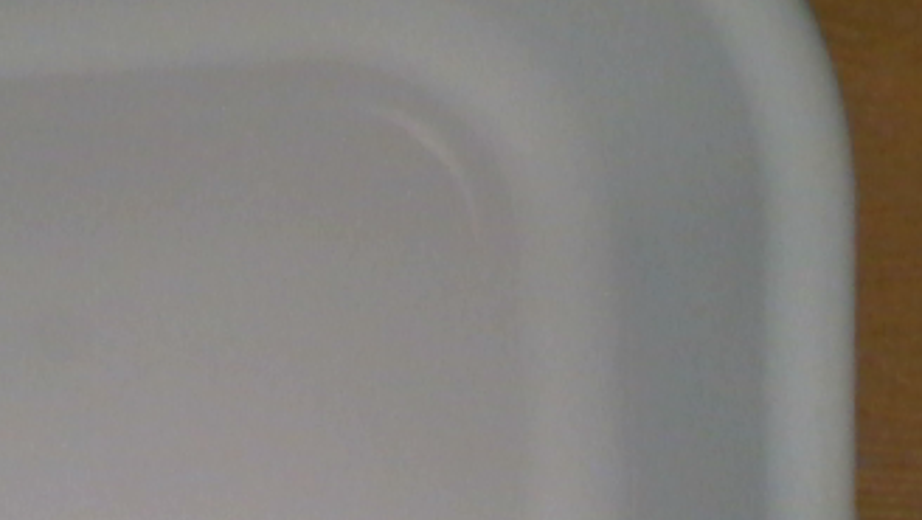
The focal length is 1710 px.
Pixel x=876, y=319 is 0.0 inches above the tabletop.
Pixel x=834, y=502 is 4.6 inches above the tabletop.
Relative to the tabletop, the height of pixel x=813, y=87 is 4.7 inches.
